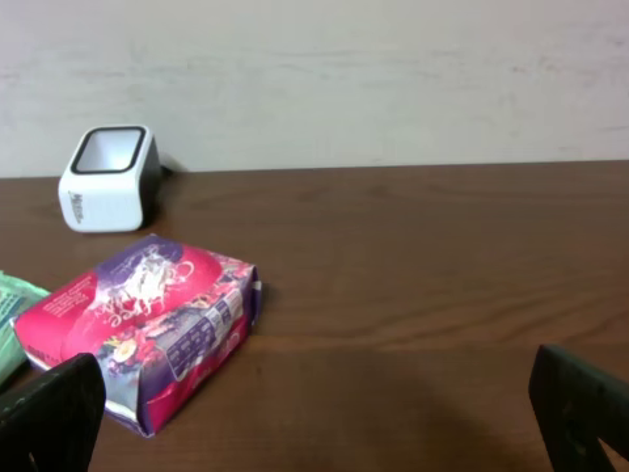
Provide the 3D position vector of the small white barcode scanner in the camera's frame, axes x right, y down, z forward, in inches. (-8.2, -2.3, 17.5)
